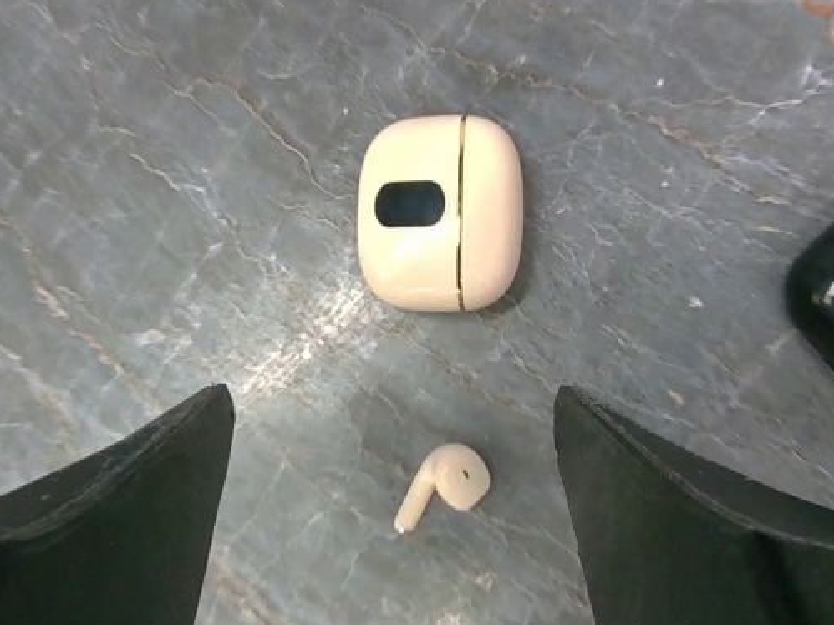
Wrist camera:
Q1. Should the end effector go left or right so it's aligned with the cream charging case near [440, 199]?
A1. right

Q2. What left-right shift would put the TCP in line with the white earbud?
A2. right by 1.6 cm

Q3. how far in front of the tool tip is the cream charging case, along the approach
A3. 5.1 cm

